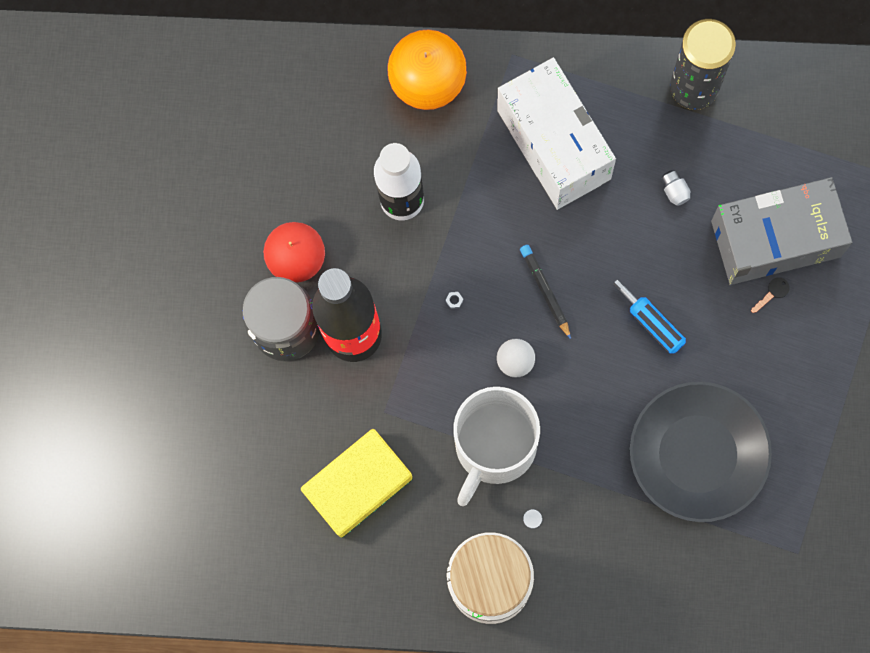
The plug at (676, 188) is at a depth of 1.82 m.
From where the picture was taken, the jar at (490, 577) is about 1.65 m away.
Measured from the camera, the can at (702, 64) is 1.74 m away.
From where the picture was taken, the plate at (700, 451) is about 1.79 m away.
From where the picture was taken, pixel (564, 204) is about 1.84 m away.
